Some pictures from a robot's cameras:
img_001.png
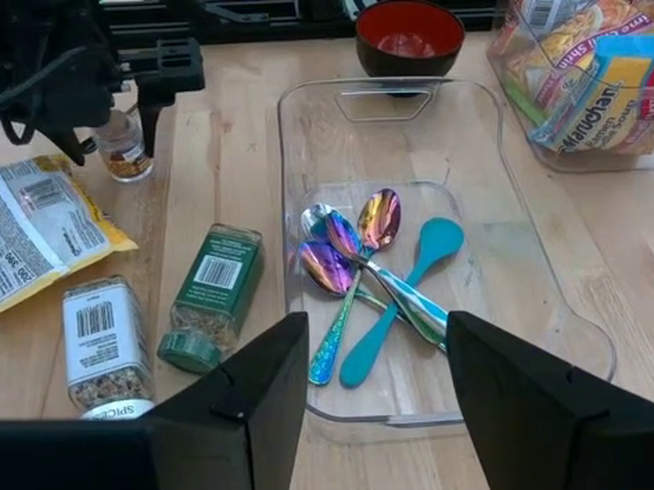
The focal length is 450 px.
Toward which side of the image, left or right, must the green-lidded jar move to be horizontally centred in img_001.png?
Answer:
right
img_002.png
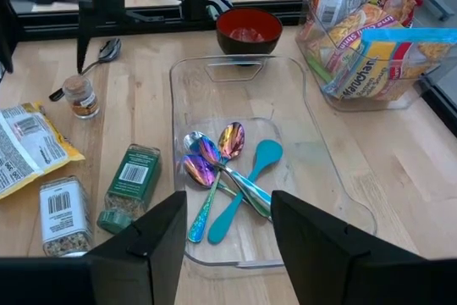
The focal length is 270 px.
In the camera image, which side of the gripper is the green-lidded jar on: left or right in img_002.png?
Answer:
left
